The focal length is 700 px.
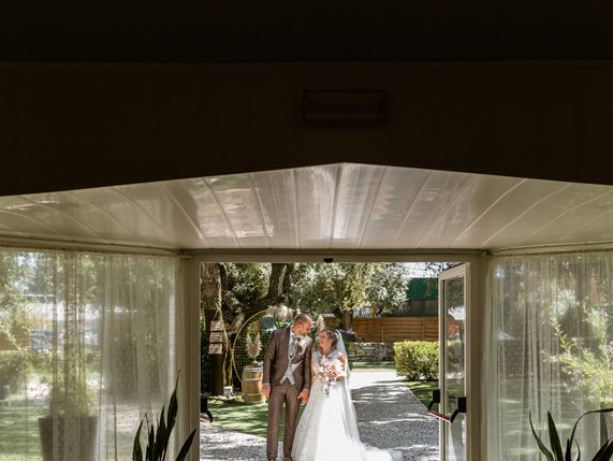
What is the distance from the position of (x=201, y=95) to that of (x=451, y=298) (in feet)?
11.1

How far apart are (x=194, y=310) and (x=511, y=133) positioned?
291 centimetres

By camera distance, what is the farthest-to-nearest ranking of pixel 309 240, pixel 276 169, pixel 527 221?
pixel 309 240 > pixel 527 221 > pixel 276 169

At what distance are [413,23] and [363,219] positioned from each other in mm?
1106

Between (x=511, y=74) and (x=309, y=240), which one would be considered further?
(x=309, y=240)

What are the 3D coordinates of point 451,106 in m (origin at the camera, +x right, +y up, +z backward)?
(0.41, 0.35, -1.99)

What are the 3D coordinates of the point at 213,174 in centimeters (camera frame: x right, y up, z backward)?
(-27, 16, -199)

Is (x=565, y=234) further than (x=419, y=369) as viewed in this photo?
No

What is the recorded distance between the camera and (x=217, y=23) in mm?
2017

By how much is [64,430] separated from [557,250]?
2.80 meters

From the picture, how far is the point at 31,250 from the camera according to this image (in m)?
3.37

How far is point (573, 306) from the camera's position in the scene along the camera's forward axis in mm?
3859

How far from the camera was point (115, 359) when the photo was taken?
384 cm

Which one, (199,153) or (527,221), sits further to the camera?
(527,221)

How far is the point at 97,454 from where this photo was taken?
3.67 meters

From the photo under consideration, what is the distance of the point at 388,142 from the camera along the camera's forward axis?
194 centimetres

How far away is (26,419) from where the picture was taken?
10.9ft

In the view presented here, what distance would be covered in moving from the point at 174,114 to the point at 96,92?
9.5 inches

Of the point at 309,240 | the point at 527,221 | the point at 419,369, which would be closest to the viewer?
the point at 527,221

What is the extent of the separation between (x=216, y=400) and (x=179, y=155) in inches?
345

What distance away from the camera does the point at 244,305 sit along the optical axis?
416 inches

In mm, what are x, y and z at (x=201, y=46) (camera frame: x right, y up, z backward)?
(-308, 537, -2046)

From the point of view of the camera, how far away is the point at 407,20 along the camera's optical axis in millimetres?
2014
